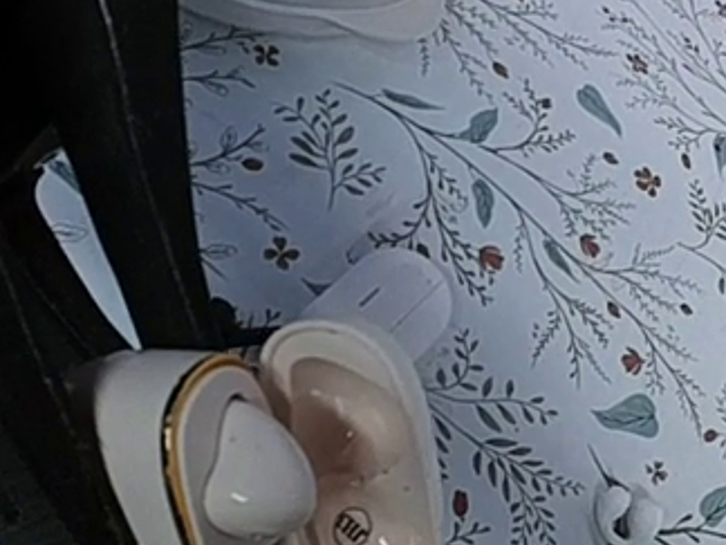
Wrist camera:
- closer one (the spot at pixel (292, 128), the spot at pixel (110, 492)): spot at pixel (110, 492)
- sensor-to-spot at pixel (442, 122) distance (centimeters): 33.2
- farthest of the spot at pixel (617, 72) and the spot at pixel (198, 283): spot at pixel (617, 72)
